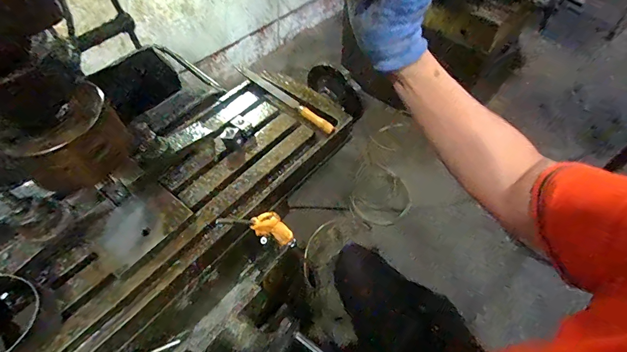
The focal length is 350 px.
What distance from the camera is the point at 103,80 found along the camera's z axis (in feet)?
2.43

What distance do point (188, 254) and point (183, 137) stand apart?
0.642 feet

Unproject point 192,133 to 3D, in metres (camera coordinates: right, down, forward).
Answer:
(-0.205, -0.072, 0.598)

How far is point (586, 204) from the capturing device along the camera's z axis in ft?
0.94

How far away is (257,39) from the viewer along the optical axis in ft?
7.10

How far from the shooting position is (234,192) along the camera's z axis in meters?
0.57

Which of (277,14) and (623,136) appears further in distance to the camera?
(277,14)

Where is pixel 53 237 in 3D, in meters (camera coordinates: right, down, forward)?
(-0.351, 0.082, 0.476)

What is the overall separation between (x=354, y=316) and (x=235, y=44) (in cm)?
183.1

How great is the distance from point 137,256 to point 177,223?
6.7 centimetres

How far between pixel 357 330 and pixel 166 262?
0.42 metres

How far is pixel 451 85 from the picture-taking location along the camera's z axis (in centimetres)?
34.6

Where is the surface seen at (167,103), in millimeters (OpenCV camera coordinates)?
(-274, -137, 663)

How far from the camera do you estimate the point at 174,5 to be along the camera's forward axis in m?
1.65

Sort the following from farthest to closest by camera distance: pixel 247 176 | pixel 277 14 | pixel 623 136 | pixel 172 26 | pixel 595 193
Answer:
pixel 277 14 > pixel 172 26 > pixel 247 176 > pixel 623 136 > pixel 595 193

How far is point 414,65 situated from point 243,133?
37.1 centimetres

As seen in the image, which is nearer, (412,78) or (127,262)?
(412,78)

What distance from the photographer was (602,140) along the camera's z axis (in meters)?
0.45

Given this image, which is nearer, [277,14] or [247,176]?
[247,176]

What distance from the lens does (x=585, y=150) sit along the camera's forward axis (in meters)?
0.47

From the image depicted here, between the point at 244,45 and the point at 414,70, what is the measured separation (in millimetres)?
2004

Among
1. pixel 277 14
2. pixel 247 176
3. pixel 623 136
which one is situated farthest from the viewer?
pixel 277 14

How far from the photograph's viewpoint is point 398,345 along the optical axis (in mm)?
701
